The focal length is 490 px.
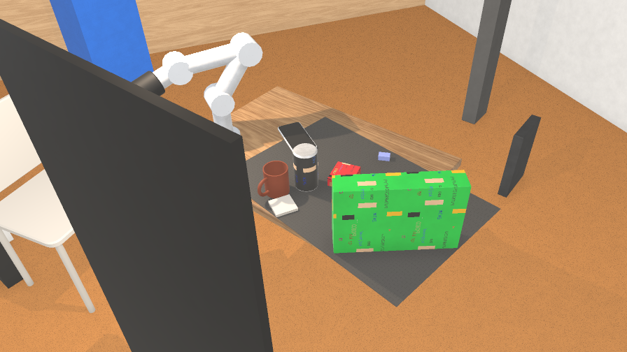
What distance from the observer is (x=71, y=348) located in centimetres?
206.4

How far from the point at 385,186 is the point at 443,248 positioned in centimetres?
24.4

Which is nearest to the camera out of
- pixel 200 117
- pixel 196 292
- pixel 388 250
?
pixel 200 117

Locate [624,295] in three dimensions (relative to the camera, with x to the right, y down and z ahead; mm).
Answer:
(1379, 529, 2192)

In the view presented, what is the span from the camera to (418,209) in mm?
1098

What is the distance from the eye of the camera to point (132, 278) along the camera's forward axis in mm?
1243

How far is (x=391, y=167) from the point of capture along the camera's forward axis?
1429 mm

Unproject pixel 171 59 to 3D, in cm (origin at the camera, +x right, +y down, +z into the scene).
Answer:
(-39.9, -32.8, 139.4)

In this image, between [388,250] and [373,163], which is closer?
[388,250]

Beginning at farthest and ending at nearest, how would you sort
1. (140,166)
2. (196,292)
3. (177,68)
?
(177,68), (196,292), (140,166)

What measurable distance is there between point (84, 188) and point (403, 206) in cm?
71.5

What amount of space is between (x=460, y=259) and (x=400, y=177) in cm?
144.4

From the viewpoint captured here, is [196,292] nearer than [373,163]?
Yes

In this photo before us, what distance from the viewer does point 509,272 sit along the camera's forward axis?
2307mm

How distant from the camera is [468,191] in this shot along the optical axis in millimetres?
1068

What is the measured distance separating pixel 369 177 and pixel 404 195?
0.086 m

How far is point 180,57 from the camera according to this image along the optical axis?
1.404 meters

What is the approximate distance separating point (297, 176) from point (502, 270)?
142.8 centimetres

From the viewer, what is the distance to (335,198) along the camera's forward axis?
1.068m

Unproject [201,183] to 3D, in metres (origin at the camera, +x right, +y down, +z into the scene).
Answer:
(-0.164, 0.011, 0.720)

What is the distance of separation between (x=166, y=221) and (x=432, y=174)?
0.571 m

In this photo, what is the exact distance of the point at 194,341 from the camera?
118.0 cm
